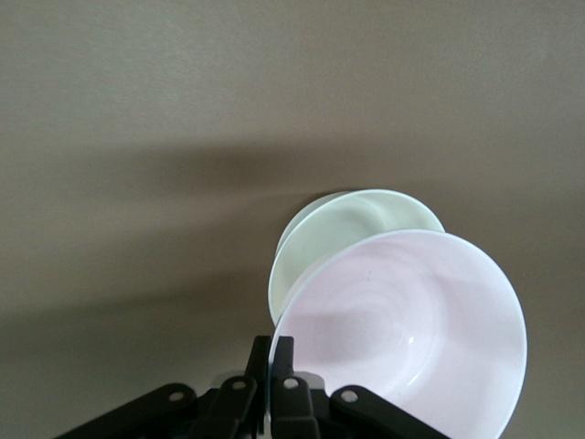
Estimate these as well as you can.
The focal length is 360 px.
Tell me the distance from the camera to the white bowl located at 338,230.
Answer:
9.9 inches
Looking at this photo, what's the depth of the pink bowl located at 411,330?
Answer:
7.9 inches
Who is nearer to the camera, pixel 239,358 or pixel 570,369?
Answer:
pixel 239,358
